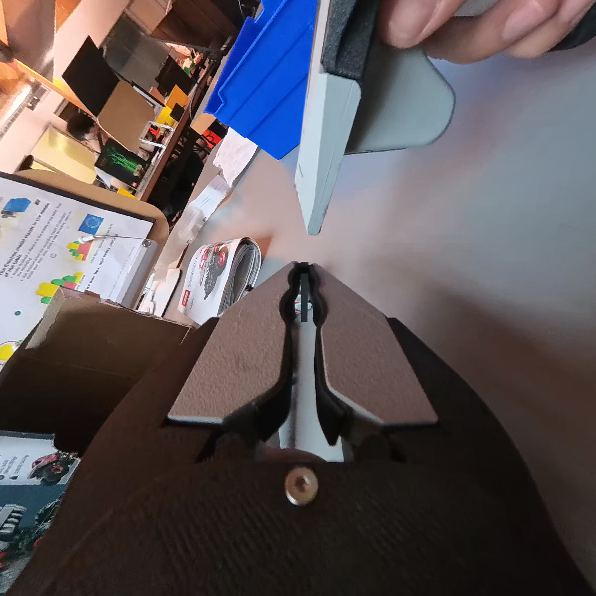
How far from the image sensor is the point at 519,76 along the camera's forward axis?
0.155m

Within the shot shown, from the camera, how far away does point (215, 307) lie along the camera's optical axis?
0.929 ft

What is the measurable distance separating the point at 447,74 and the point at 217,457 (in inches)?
10.73

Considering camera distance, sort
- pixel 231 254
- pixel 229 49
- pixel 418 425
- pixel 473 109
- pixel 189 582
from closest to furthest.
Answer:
pixel 189 582 → pixel 418 425 → pixel 473 109 → pixel 231 254 → pixel 229 49

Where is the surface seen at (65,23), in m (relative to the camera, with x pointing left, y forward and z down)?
(4.024, 4.842, -4.743)

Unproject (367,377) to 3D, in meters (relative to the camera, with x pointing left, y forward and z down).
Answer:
(-0.019, 0.075, 0.022)

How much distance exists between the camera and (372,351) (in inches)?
3.24

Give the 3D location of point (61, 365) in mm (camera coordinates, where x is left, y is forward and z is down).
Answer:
(259, 313, 75)

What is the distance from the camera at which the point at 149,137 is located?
1776 millimetres

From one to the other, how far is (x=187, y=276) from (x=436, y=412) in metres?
0.355

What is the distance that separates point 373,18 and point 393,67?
0.90 inches

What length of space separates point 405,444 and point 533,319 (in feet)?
0.294

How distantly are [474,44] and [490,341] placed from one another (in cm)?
12.3

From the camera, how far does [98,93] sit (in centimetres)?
151.8

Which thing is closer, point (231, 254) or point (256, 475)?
point (256, 475)

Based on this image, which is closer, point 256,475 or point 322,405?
point 256,475

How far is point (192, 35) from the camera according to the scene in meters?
0.689

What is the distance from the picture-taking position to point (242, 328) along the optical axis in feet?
0.300

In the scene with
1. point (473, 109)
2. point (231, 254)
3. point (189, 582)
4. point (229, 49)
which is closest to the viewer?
point (189, 582)

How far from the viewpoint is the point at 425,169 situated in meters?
0.180

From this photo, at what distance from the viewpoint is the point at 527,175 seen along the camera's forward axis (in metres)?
0.131

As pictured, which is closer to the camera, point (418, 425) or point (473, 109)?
point (418, 425)

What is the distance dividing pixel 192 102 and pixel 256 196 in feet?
6.249
